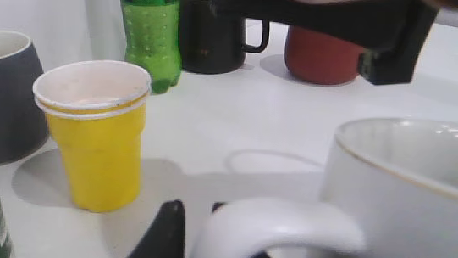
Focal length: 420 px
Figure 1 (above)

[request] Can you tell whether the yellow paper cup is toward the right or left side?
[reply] left
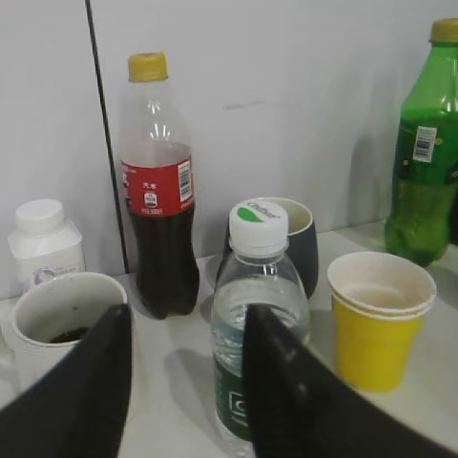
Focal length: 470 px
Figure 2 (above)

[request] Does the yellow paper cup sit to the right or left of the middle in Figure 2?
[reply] right
